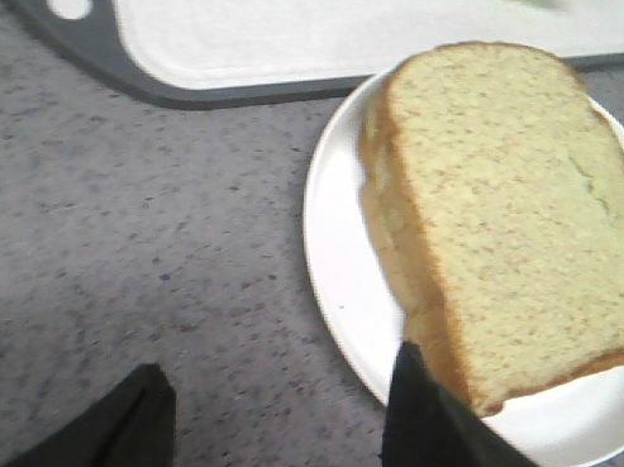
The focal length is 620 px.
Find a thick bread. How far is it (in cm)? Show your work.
Pixel: (530, 279)
Edges: (424, 53), (576, 376)
Size in the image = √((576 - 424)² + (376 - 53)²) = 357 px
Physical size ≈ 13.9 cm
Distance from the camera = focal length × physical size / size in the image = 620 × 13.9 / 357 = 24.1 cm
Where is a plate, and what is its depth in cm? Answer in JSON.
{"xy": [576, 424], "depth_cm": 25.3}
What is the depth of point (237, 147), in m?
0.26
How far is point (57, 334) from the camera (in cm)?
21.6
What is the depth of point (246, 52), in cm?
27.0
